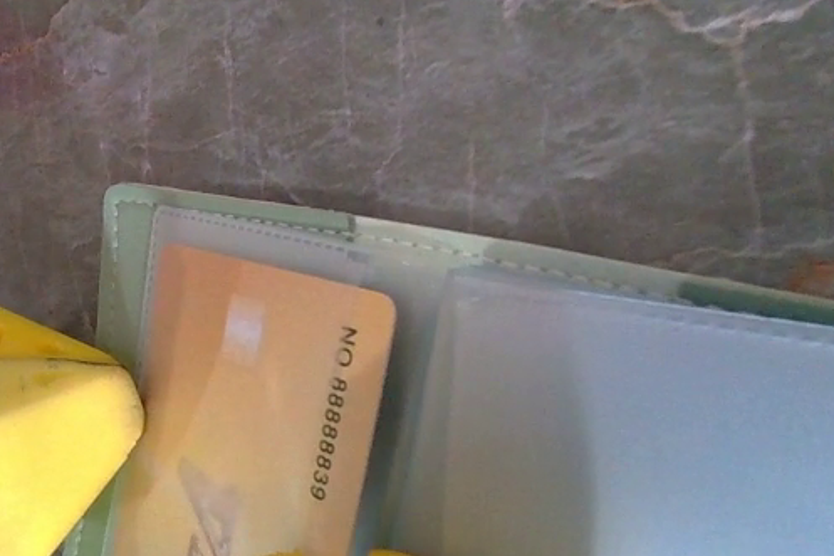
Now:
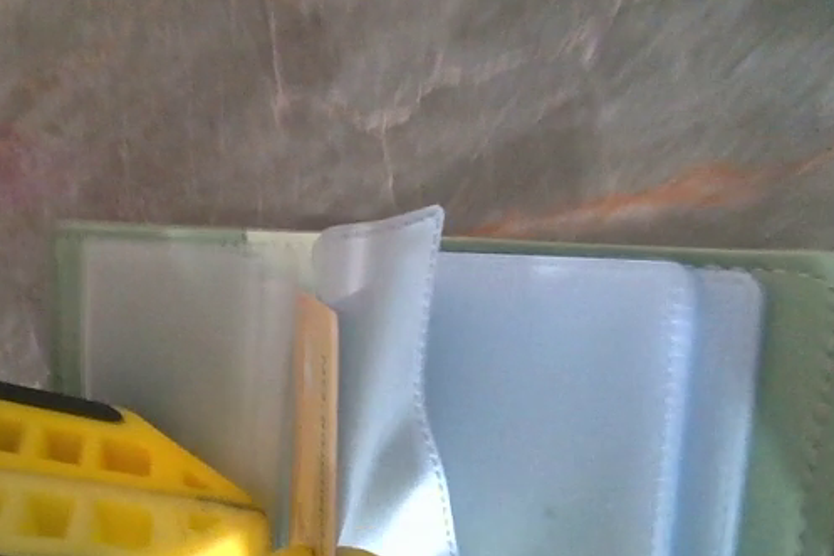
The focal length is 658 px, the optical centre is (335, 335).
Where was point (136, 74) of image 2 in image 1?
out of view
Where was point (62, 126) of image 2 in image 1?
[125, 20]
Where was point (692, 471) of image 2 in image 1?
out of view
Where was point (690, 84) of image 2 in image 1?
out of view
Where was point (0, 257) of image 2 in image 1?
[37, 202]
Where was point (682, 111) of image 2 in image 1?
out of view
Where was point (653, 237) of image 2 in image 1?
out of view
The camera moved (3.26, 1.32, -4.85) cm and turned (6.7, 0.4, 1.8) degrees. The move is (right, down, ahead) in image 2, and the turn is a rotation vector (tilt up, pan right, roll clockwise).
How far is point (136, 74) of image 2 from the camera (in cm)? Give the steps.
In image 1: out of view, so can't triangulate
Estimated depth ≈ 16.7 cm
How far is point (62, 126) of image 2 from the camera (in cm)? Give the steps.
In image 1: (125, 20)
Lens distortion: small
With the camera's turn undone = (125, 20) rotated by (-6.7, -0.4, -1.8) degrees = (122, 116)
Disparity in x = 122 − 62 = 60 px
Pixels from centre = 122 − 335 = -213 px
Depth = (focal length × move right − pixels from centre × move ahead) ÷ disparity = (658 × 3.26 − (-213) × (-4.85)) ÷ 60 = (2145.08 − 1033.05) ÷ 60 = 1112.03 ÷ 60 = 18.5 cm
